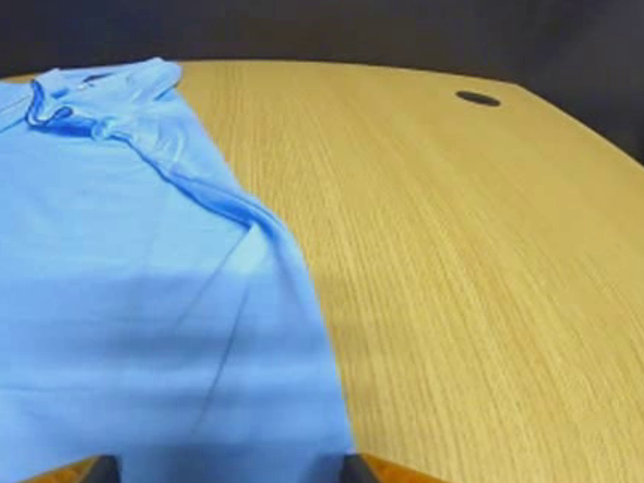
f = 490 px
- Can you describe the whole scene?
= A light blue piece of fabric, probably a garment, is spread over the left part of a table with a light wood-grain top. The rest of the tabletop is bare except for a dark oval spot near the far right corner, and the background is dark. Orange and black gripper tips show at the bottom edge.
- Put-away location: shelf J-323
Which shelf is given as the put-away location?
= J-323
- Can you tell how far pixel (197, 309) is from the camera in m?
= 0.209
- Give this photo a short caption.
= Blue fabric on a wooden table
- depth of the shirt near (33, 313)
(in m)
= 0.190
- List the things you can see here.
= Blue fabric, wooden table, dark oval on the tabletop, gripper tips
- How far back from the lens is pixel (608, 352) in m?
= 0.217
